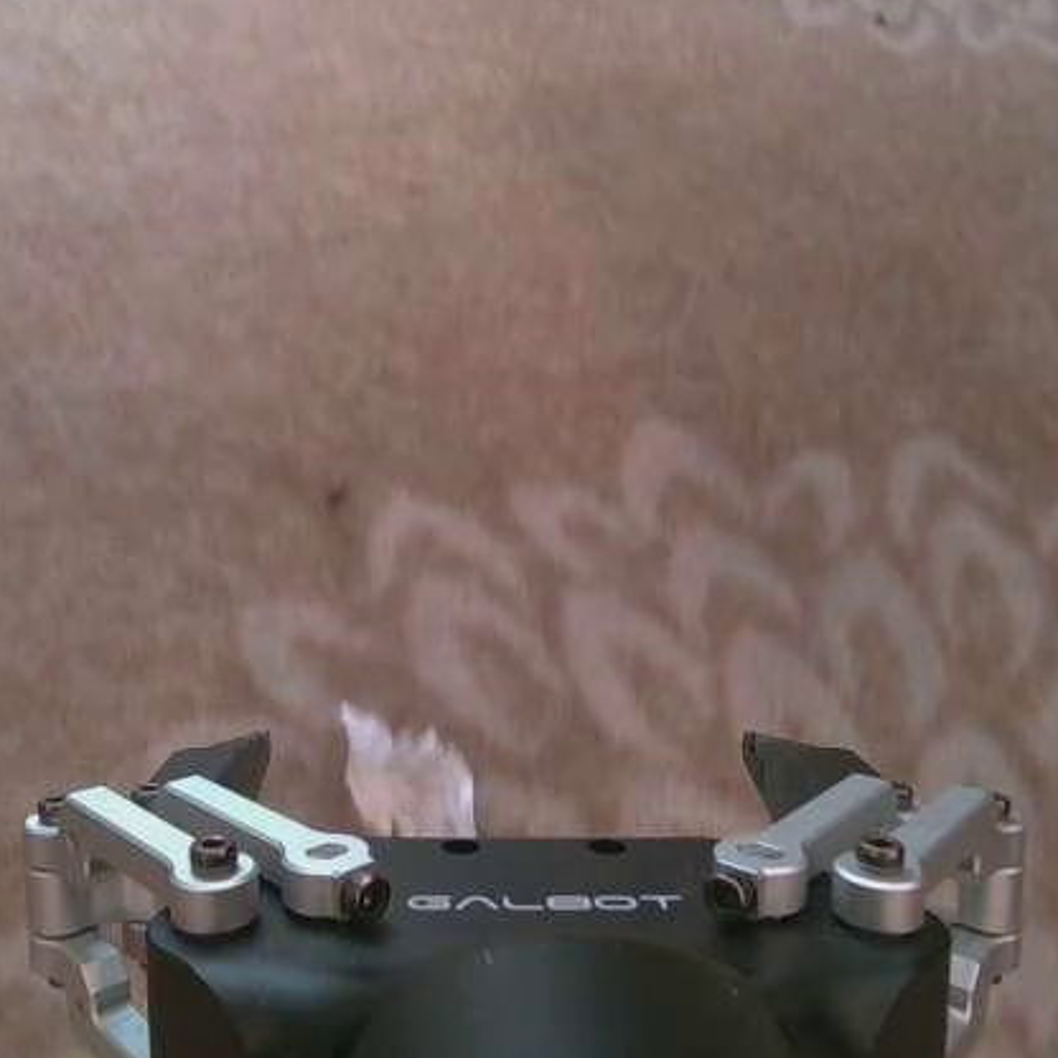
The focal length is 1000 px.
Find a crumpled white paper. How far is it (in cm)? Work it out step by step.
Pixel: (403, 774)
Edges: (344, 769), (471, 769)
Apparent span = 471 - 344 = 127 px
Physical span ≈ 3.5 cm
Distance from the camera = focal length × physical span / apparent span = 1000 × 3.5 / 127 = 27.6 cm
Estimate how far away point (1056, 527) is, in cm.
33.9
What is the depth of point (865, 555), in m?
0.328
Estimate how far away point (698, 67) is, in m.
0.520
